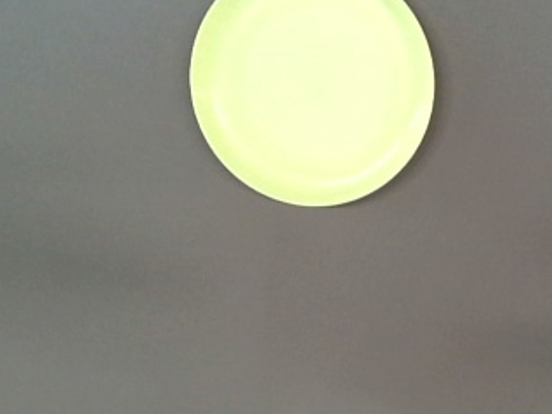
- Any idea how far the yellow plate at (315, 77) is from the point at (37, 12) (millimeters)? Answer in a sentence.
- The 3D distance between the yellow plate at (315, 77) and the point at (37, 12) comes to 224 mm.
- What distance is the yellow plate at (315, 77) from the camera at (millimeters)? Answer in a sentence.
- From the lens, the yellow plate at (315, 77) is about 524 mm away.
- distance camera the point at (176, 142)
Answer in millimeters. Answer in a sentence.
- The point at (176, 142) lies at roughly 567 mm from the camera.
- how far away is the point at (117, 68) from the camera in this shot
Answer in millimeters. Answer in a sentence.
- The camera sees the point at (117, 68) at a depth of 564 mm.
